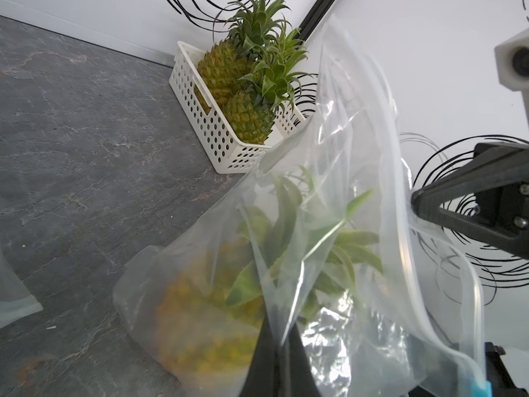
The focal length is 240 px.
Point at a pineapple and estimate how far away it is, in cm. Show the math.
Location: (249, 110)
Endpoints: (251, 72), (294, 101)
Apparent span = √((294 − 251)² + (101 − 72)²) = 52 px
Real span ≈ 7.9 cm
Distance from the camera = focal length × real span / apparent span = 240 × 7.9 / 52 = 36.5 cm
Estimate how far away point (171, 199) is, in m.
0.336
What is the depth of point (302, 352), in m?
0.069
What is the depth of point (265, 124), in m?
0.415
